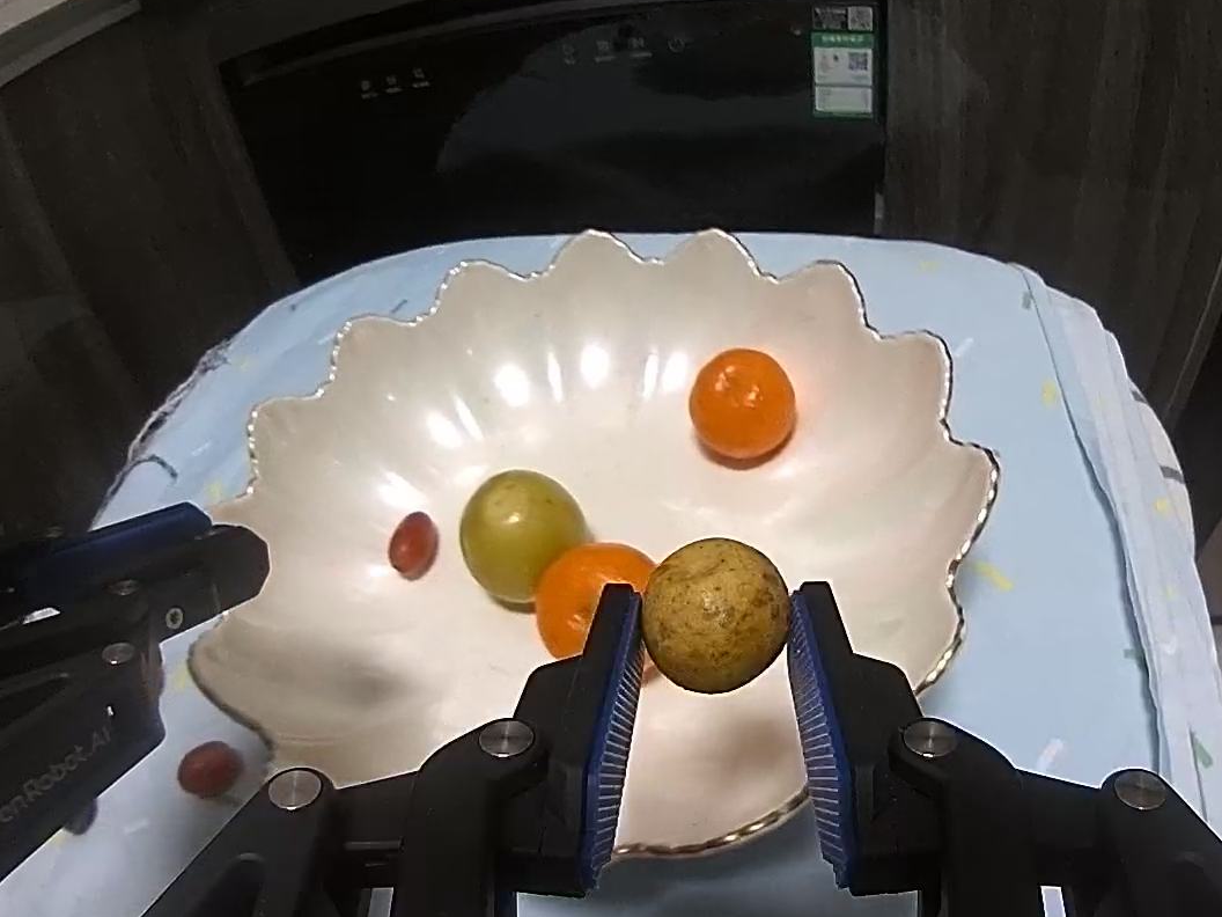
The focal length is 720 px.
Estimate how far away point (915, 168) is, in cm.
50.1
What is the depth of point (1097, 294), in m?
0.543
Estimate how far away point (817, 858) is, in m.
0.185
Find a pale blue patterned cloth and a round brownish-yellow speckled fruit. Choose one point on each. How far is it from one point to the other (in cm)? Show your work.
Pale blue patterned cloth: at (1027, 332), depth ≈ 33.8 cm
Round brownish-yellow speckled fruit: at (714, 613), depth ≈ 11.0 cm
Difference across the image ≈ 17.4 cm
Depth difference = 33.8 - 11.0 = 22.8 cm
Straight-line distance = √(difference across the image² + depth difference²) = √(17.4² + 22.8²) = 28.7 cm
